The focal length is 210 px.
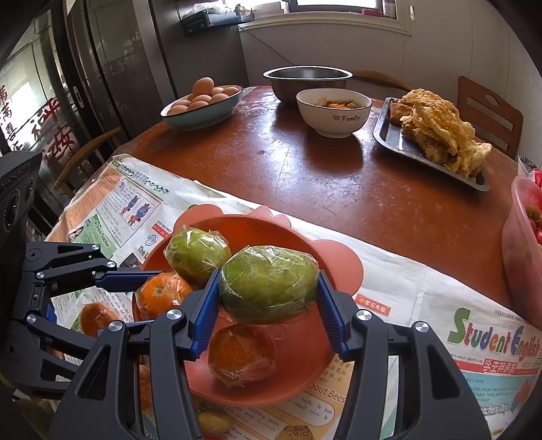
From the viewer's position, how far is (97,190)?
296mm

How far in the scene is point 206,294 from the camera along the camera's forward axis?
3.65 inches

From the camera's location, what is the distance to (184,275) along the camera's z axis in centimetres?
13.6

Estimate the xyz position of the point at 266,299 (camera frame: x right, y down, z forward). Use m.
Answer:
(-0.001, 0.034, 0.091)

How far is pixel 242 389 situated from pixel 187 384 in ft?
0.217

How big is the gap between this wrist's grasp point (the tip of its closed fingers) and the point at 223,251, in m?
0.040

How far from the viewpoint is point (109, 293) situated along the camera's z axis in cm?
16.2

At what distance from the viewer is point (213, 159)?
285mm

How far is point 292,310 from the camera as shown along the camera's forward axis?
0.309ft

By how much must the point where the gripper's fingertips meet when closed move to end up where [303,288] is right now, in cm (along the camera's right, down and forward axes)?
(1.5, -0.5, -3.3)

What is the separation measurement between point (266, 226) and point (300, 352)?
0.097 meters

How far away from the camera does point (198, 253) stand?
13.7cm

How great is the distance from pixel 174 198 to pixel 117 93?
3.402 feet

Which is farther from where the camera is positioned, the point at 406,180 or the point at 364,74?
the point at 364,74

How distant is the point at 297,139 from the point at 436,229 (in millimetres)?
226

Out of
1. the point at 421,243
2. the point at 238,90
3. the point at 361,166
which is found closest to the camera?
the point at 421,243

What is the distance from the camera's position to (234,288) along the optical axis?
95mm

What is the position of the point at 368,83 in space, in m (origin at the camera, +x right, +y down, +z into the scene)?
(0.507, -0.715, 0.789)

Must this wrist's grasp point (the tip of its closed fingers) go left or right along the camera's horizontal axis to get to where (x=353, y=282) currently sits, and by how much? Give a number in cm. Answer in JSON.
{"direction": "right", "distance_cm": 5.4}

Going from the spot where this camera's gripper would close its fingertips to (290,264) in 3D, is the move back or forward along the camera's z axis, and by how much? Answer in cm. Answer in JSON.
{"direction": "back", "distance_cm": 3.0}

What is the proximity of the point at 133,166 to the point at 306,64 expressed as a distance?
1033 millimetres

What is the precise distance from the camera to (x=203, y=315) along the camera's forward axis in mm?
79

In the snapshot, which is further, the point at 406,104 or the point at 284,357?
the point at 406,104

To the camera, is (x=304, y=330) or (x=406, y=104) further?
(x=406, y=104)

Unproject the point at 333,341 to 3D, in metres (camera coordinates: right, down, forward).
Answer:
(0.027, 0.050, 0.074)

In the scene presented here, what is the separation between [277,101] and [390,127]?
258 millimetres

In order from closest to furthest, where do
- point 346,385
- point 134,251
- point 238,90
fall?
point 346,385
point 134,251
point 238,90
